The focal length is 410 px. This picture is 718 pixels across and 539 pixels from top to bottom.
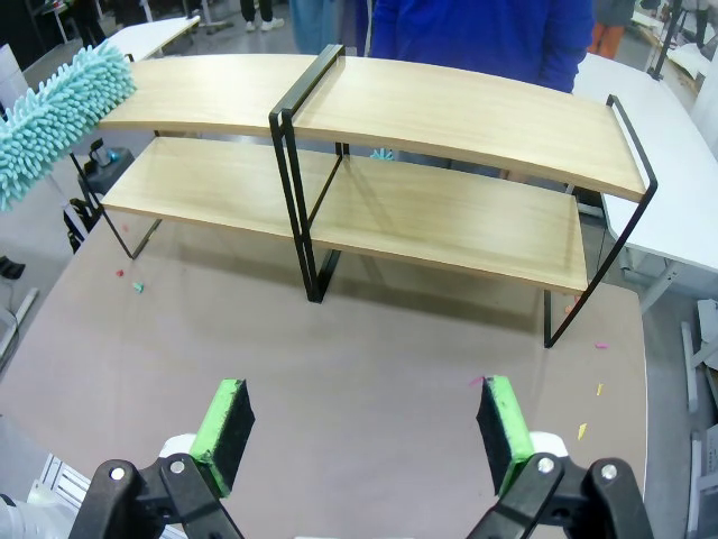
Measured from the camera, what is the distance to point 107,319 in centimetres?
66.6

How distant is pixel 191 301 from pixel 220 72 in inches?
15.59

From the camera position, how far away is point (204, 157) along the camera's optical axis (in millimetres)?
673

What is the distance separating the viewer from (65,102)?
1.309ft

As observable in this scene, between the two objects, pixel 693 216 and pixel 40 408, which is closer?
pixel 40 408

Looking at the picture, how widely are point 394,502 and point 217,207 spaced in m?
0.505

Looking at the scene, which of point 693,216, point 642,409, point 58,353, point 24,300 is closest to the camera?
point 642,409

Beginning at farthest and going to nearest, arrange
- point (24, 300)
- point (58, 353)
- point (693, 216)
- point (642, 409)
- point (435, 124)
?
point (24, 300) > point (693, 216) > point (58, 353) > point (642, 409) > point (435, 124)

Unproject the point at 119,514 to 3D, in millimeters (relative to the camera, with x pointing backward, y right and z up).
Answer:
(-70, -55, -54)

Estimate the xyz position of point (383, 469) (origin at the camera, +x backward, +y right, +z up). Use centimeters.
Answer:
(-52.0, 3.3, -26.6)

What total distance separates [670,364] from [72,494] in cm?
214.4

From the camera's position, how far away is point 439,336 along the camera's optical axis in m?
0.639

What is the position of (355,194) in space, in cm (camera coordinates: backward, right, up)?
(-60.3, -0.7, 12.6)

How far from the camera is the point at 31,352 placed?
620 millimetres

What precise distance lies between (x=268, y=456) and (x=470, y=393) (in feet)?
1.027

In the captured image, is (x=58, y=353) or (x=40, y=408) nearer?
(x=40, y=408)

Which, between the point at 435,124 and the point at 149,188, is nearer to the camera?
the point at 435,124

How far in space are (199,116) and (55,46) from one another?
6.759m

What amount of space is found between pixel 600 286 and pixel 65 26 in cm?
700.4

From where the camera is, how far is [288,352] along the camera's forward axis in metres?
0.630

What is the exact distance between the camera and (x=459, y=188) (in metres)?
0.609

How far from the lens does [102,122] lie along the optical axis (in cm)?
45.7

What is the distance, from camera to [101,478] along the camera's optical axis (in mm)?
76
